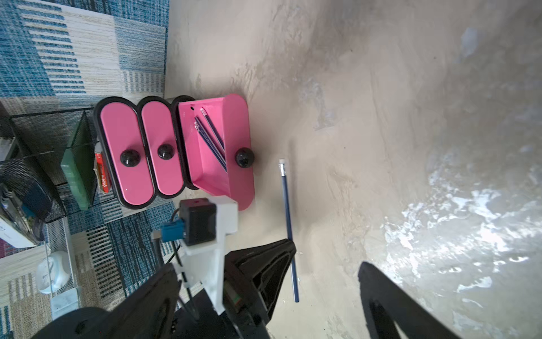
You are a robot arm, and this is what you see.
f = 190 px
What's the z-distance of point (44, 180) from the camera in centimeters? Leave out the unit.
54.8
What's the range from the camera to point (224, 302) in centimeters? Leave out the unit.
16.6
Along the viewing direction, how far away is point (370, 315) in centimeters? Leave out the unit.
8.6
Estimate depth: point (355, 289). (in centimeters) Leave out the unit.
23.1
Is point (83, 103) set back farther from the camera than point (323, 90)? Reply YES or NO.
YES
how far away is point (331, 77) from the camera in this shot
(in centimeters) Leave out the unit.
19.6
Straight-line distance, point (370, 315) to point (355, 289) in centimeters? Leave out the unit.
17.5
